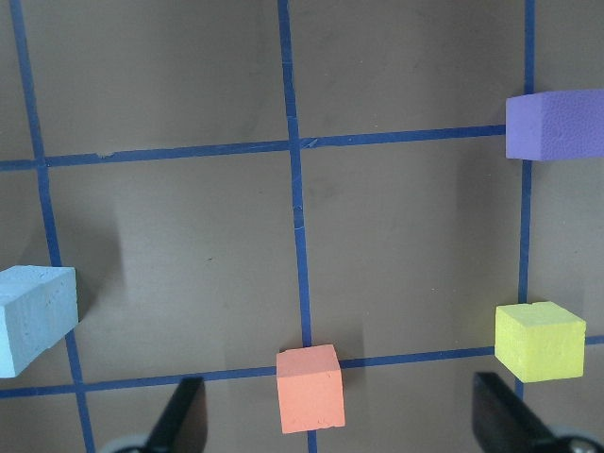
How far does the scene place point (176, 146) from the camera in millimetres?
425

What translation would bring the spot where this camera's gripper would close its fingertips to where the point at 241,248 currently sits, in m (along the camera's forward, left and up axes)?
(0.288, 0.076, 0.035)

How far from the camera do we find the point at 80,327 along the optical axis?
0.455 meters

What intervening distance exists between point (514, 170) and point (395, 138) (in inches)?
5.06

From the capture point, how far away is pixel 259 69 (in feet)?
1.365

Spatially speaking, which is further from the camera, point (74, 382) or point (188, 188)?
point (74, 382)

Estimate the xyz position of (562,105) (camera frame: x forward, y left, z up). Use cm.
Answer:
(37.3, -22.0, 10.4)

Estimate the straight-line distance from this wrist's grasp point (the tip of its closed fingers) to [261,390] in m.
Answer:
0.344

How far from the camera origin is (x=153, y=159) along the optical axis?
42.7 cm

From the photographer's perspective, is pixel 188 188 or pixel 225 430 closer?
pixel 188 188

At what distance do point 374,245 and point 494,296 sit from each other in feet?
0.473

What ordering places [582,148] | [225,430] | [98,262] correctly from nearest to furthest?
[582,148] → [98,262] → [225,430]

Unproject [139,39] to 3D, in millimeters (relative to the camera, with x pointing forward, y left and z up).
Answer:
(406, 152, 174)

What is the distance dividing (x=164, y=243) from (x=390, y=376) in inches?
11.06

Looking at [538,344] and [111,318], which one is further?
[111,318]

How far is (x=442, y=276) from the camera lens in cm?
46.5

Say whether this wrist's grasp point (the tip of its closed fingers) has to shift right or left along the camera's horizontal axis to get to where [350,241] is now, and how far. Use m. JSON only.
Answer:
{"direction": "right", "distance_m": 0.036}

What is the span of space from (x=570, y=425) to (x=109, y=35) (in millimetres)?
645

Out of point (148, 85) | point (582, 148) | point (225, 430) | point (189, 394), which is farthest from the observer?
point (225, 430)

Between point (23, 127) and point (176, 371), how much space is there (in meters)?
0.286

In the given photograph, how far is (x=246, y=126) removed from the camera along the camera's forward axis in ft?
1.396

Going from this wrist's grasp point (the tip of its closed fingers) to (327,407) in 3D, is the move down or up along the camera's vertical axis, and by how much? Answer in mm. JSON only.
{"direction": "down", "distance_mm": 115}

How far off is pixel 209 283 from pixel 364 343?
0.178 meters

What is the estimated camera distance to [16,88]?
0.408 m

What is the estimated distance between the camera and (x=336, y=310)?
0.466m

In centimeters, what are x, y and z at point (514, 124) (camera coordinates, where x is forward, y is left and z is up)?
(42.2, -20.3, 9.9)

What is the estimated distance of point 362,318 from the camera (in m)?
0.469
